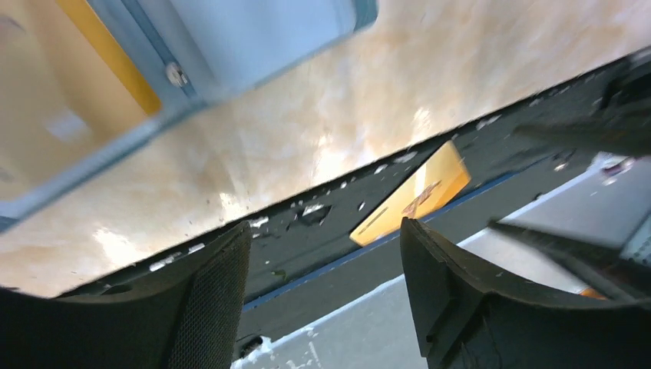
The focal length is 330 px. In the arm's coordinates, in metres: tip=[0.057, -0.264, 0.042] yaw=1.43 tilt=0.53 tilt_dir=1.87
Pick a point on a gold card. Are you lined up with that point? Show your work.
Gold card: at (441, 177)
Going straight down, the gripper lands at: (300, 186)
Gap right in the image ~ 0.099 m
Gap up in the image ~ -0.024 m, ignoring height (the point only appears above the landing spot because of the viewpoint)
Image right, in the arm's axes = (cos(yaw), sin(yaw)) = (cos(1.43), sin(1.43)) = (0.140, 0.990)
Image up, in the arm's axes = (-sin(yaw), cos(yaw)) = (-0.990, 0.140)
Move = gap right * image right + gap up * image up = 0.099 * (0.140, 0.990) + (-0.024) * (-0.990, 0.140) = (0.038, 0.095) m
Target = tip + move = (0.057, -0.264) + (0.038, 0.095) = (0.095, -0.169) m
Length of the move = sqrt(0.038**2 + 0.095**2) = 0.102 m
Lined up (within 0.02 m)? 0.102 >= 0.02, so no
